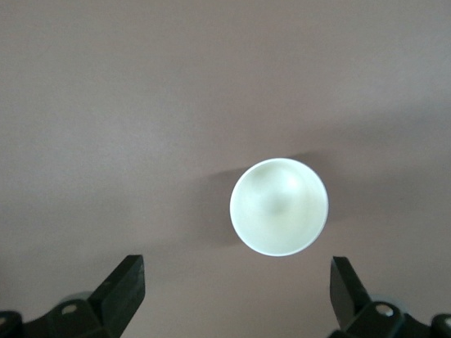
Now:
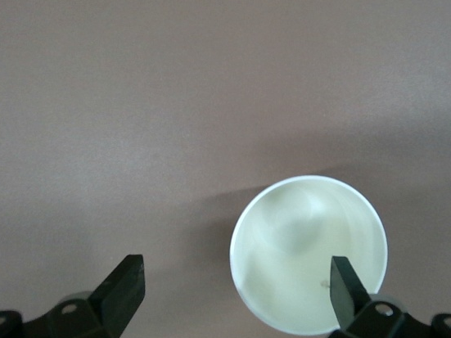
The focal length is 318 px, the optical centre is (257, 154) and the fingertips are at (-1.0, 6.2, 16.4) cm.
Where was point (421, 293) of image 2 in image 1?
[363, 243]
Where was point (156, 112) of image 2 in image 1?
[175, 112]
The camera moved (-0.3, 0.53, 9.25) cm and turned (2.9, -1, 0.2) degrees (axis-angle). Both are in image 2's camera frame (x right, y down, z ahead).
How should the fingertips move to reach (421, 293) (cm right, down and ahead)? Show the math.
Match in image 1: (363, 243)
Lens distortion: small
With the camera's turn undone = (363, 243) rotated by (-2.9, 1, -0.2) degrees = (371, 261)
Disparity in x = 371 - 421 = -50 px
Pixels from centre = 371 - 257 = 114 px
Depth = (focal length * move right - pixels from centre * move ahead) / disparity = (318 * (-0.3) - 114 * 9.25) / (-50) = (-95.4 - 1054.5) / (-50) = -1149.9 / (-50) = 23.0 cm
Right of the camera: about 12.0 cm
Down from the camera: about 10.2 cm
Offset = (right, down, depth) - fingertips = (12.0, 10.2, 23.0) - (-1.0, 6.2, 16.4) = (13.0, 4.0, 6.6) cm
Is that point where the fingertips would close? no
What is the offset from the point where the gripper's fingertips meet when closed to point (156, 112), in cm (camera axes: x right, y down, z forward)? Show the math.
Match in image 1: (175, 112)
Lens distortion: small
With the camera's turn undone = (175, 112) rotated by (-2.9, 1, -0.2) degrees = (181, 129)
Disparity in x = 181 - 156 = 25 px
Pixels from centre = 181 - 257 = -76 px
Depth = (focal length * move right - pixels from centre * move ahead) / disparity = (318 * (-0.3) - (-76) * 9.25) / 25 = (-95.4 - (-703)) / 25 = 607.6 / 25 = 24.3 cm
Right of the camera = (x - centre x) * depth / focal length = (156 - 257) * 24.3 / 318 = -7.7 cm
Down from the camera = (y - centre y) * depth / focal length = (112 - 154) * 24.3 / 318 = -3.2 cm
Offset = (right, down, depth) - fingertips = (-7.7, -3.2, 24.3) - (-1.0, 6.2, 16.4) = (-6.7, -9.4, 7.9) cm
Is that point where the fingertips would close? no
